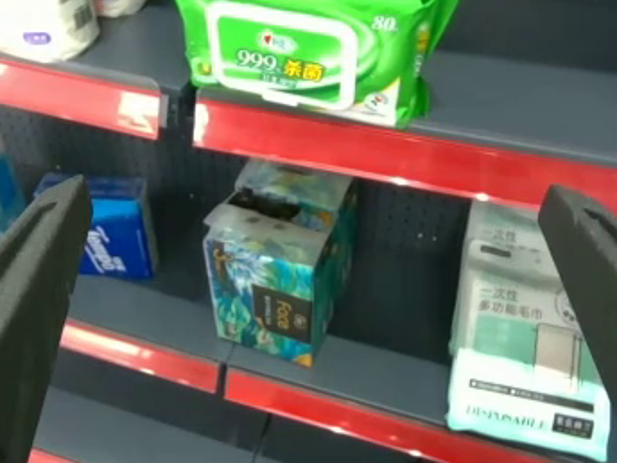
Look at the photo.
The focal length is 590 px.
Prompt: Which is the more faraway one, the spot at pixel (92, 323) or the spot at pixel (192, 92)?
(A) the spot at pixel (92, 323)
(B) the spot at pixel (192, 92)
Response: (A) the spot at pixel (92, 323)

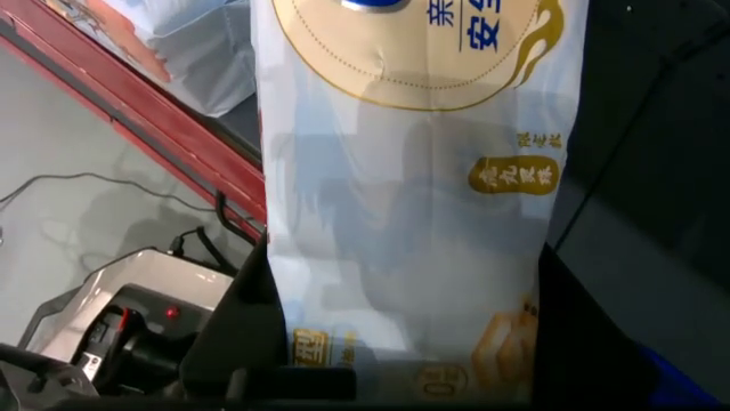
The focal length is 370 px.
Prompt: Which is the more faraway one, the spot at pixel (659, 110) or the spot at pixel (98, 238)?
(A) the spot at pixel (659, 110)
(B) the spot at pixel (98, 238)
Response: (B) the spot at pixel (98, 238)

